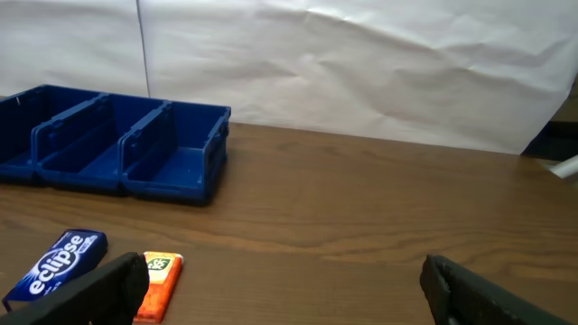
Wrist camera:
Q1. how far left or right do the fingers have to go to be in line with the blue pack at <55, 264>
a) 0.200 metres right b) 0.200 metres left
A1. b)

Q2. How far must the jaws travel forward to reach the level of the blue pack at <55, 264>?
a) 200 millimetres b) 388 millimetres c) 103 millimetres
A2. c)

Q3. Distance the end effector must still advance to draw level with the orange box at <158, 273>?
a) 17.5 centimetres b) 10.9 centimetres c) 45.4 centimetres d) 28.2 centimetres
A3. b)

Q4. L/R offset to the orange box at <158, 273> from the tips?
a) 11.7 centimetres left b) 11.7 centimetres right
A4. a)

